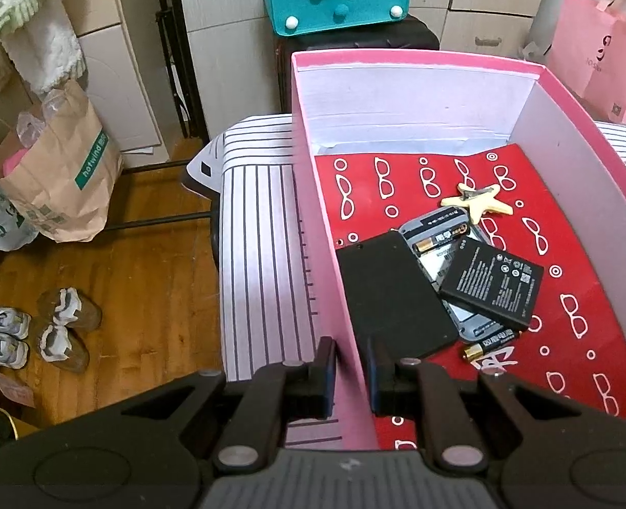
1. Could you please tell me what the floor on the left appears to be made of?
Wood or wood-look boards
2. Determine the distance from the black battery pack seen at <491, 280> to the striped table seen at <259, 258>. No need to be exact. Reply in plain English.
The distance separating the black battery pack seen at <491, 280> and the striped table seen at <259, 258> is roughly 158 millimetres.
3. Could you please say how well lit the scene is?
Brightly and fairly evenly lit
4. Tell me if the black cover seen at <394, 293> is beyond 570 millimetres from the camera.
nope
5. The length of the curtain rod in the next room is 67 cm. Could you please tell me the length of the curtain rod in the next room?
The curtain rod in the next room is 67 cm long.
6. Which of these is closer to the viewer: the point at <262, 107> or the black battery pack seen at <491, 280>? Reply in plain English.
Weighing the point at <262, 107> against the black battery pack seen at <491, 280> for camera distance, the nearer is the black battery pack seen at <491, 280>.
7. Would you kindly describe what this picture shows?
A black gripper reaches towards an open pink-edged box holding a star-shaped item, batteries and dark flat objects on a red patterned sheet, with shoes and bags in the room around it.
8. Which is farther from the spot the photo was taken from, the cream star seen at <478, 199> or the pink shopping bag seen at <603, 60>? Reply in plain English.
Comparing the cream star seen at <478, 199> with the pink shopping bag seen at <603, 60>, the object at greater depth is the pink shopping bag.
